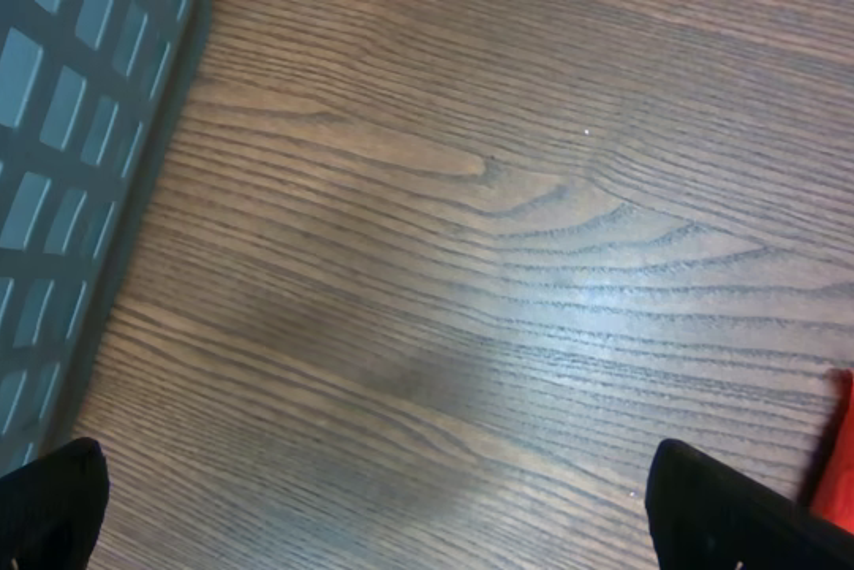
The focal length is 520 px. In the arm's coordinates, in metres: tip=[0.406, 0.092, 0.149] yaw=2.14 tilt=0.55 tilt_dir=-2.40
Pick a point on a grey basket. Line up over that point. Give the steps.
Grey basket: pixel (24, 89)
Going straight down, the gripper lands at: (401, 382)
Gap right in the image ≈ -0.107 m
Gap up in the image ≈ 0.096 m
Image right, in the arm's axes = (cos(yaw), sin(yaw)) = (cos(2.14), sin(2.14)) = (-0.539, 0.842)
Image up, in the arm's axes = (-sin(yaw), cos(yaw)) = (-0.842, -0.539)
Move = gap right × image right + gap up × image up = -0.107 × (-0.539, 0.842) + 0.096 × (-0.842, -0.539) = (-0.023, -0.142) m
New position = tip + move = (0.406, 0.092) + (-0.023, -0.142) = (0.383, -0.050) m
Length of the move = √((-0.023)² + (-0.142)²) = 0.144 m
Lined up already (within 0.02 m)? 0.144 ≥ 0.02, so no
